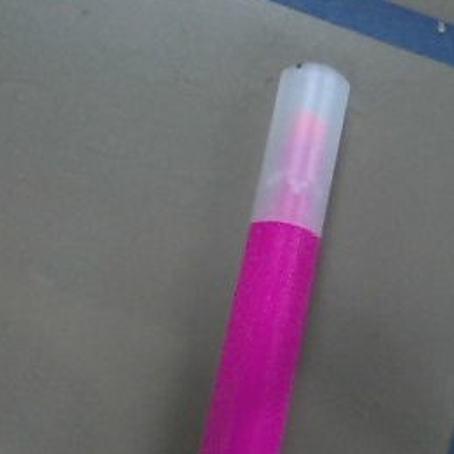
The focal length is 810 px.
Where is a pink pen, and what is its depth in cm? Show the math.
Location: (240, 447)
Edges: (221, 356), (292, 371)
Span in the image = sqrt((292 - 221)^2 + (371 - 356)^2) = 73 px
True span ≈ 1.5 cm
Distance = focal length * true span / span in the image = 810 * 1.5 / 73 = 16.6 cm
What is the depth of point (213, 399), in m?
0.163
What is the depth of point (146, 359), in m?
0.170
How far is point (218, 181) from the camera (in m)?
0.178
